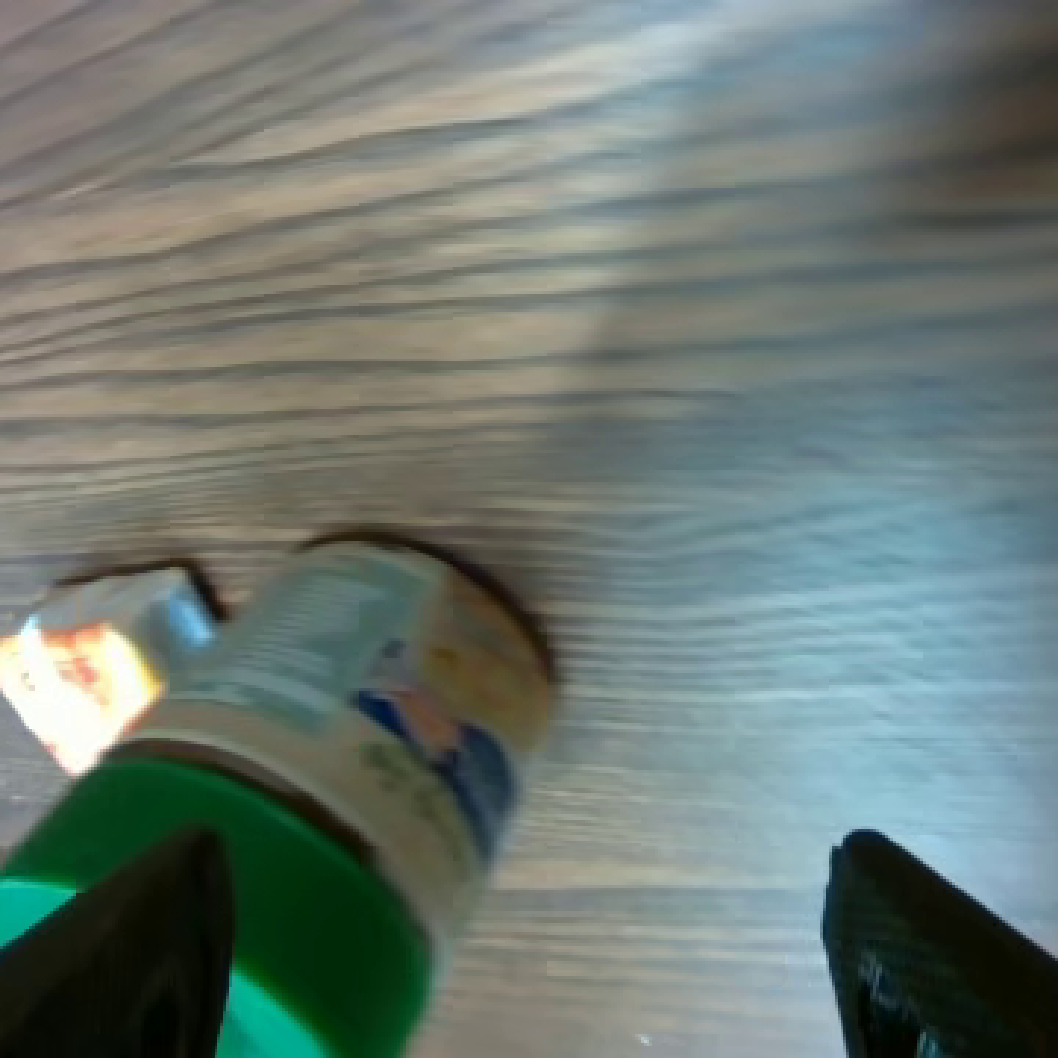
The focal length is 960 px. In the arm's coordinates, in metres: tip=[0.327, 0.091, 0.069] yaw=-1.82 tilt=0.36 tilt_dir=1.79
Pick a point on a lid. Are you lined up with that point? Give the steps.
Lid: at (327, 938)
Spot straight below the gripper: (690, 488)
Offset right in the image ≈ -0.032 m
Offset up in the image ≈ -0.034 m
Image right, in the arm's axes = (cos(yaw), sin(yaw)) = (cos(-1.82), sin(-1.82)) = (-0.247, -0.969)
Image up, in the arm's axes = (-sin(yaw), cos(yaw)) = (0.969, -0.247)
Move = offset right × image right + offset up × image up = -0.032 × (-0.247, -0.969) + (-0.034) × (0.969, -0.247) = (-0.025, 0.039) m
Goal = tip + move = (0.327, 0.091) + (-0.025, 0.039) = (0.302, 0.130) m
Length of the move = √((-0.025)² + 0.039²) = 0.046 m
Lined up (within 0.02 m)? 0.046 ≥ 0.02, so no
